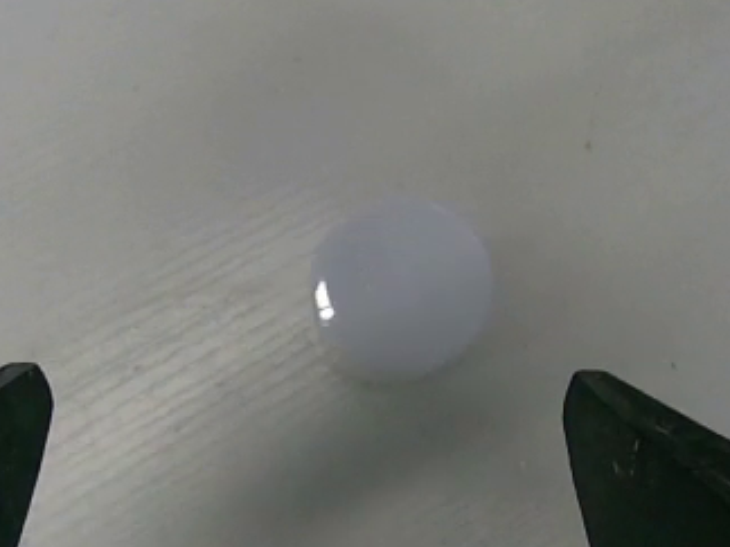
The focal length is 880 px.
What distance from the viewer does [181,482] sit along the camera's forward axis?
0.247 m

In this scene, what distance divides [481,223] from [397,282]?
3.0cm

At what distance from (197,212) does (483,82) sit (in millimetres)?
94

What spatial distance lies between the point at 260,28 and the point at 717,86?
13.9 centimetres

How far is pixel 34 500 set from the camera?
0.802 feet

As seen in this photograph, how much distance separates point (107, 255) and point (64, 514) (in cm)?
7.5

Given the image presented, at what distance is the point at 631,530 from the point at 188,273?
165mm

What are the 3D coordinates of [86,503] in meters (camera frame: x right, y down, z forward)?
(-0.079, 0.065, 0.245)

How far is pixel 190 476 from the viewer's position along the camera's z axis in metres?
0.247

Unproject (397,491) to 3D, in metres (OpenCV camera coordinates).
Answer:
(0.009, 0.062, 0.249)

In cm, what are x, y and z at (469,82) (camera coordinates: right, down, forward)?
(3.1, -5.7, 26.5)

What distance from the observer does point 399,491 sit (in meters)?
0.249

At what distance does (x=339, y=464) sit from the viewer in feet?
0.819

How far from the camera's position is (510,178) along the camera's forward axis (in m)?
0.262

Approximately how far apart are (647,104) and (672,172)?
22mm

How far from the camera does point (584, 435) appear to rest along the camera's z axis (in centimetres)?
14.1

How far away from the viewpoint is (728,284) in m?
0.261

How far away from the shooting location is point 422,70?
0.265 metres
